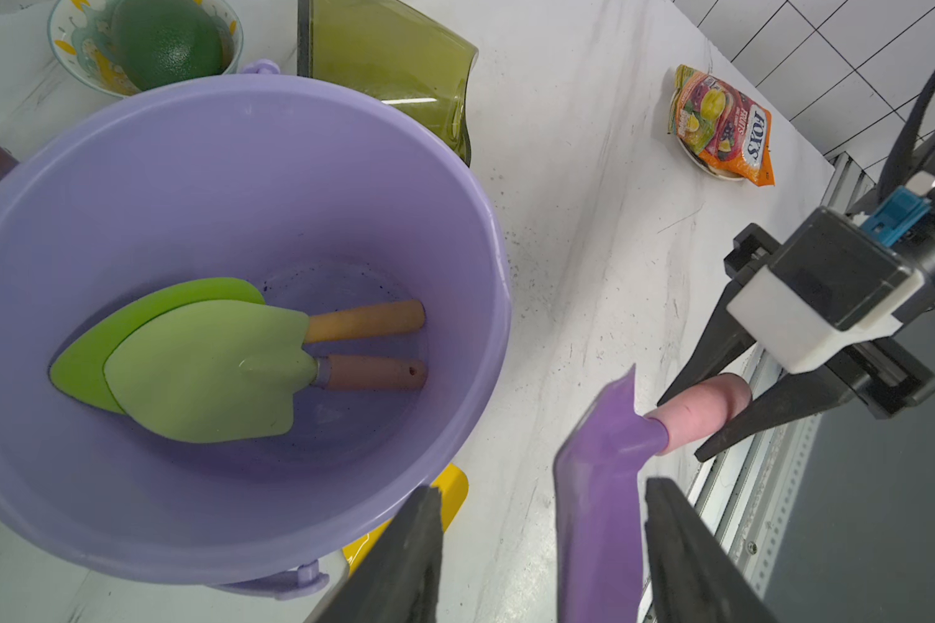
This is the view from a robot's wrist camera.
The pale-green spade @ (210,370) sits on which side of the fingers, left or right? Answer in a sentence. For alignment with the pale-green spade @ (210,370), the direction of travel is left.
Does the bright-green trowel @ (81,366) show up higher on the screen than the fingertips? Yes.
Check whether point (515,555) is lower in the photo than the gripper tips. Yes.
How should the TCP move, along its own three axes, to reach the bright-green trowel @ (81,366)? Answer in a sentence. The gripper should go 19.6 cm to the left, 3.2 cm down and 8.1 cm forward.
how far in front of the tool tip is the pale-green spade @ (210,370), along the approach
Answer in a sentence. The forward offset of the pale-green spade @ (210,370) from the gripper's fingertips along the gripper's axis is 11.4 cm.
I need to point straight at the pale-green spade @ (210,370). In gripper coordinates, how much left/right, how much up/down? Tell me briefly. You'd move 17.2 cm to the left and 6.3 cm down.
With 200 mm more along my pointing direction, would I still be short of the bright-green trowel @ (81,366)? no
